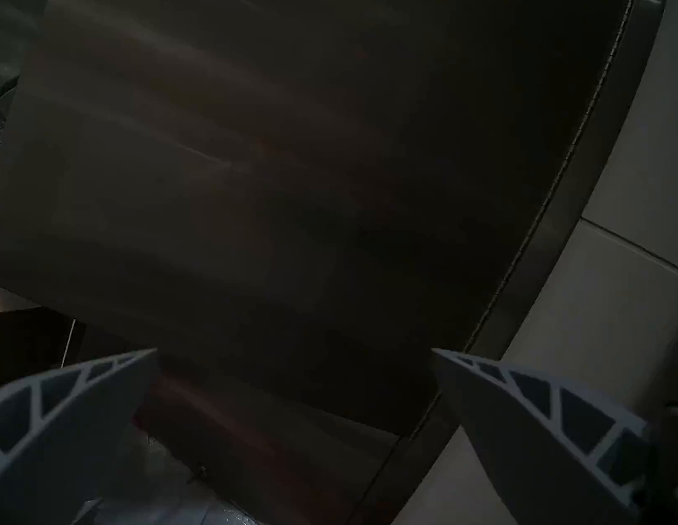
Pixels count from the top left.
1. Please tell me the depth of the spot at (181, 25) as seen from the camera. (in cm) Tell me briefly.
From where the picture was taken, the spot at (181, 25) is about 23.7 centimeters away.
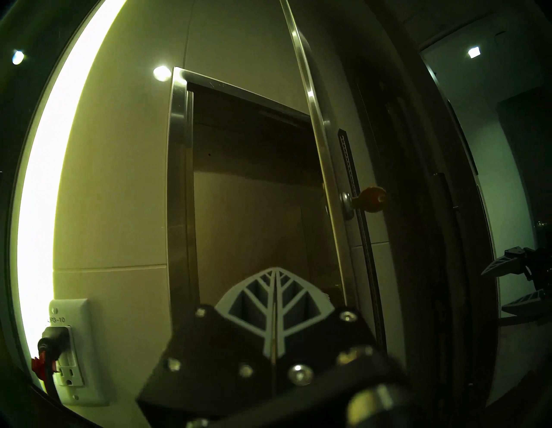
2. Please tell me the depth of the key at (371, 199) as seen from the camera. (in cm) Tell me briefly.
From where the picture was taken, the key at (371, 199) is about 14.5 centimeters away.
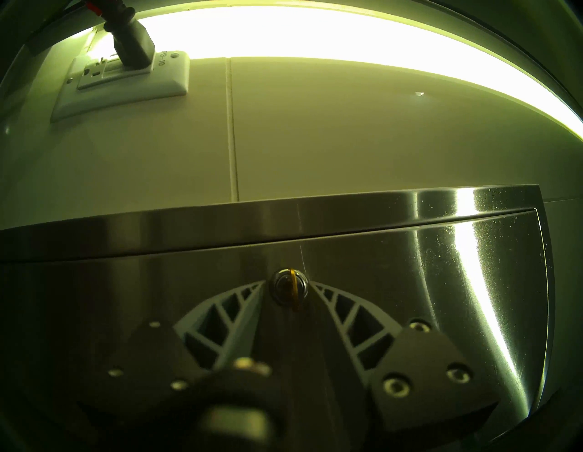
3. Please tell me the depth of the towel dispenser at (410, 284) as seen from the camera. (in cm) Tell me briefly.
From where the picture was taken, the towel dispenser at (410, 284) is about 13.6 centimeters away.
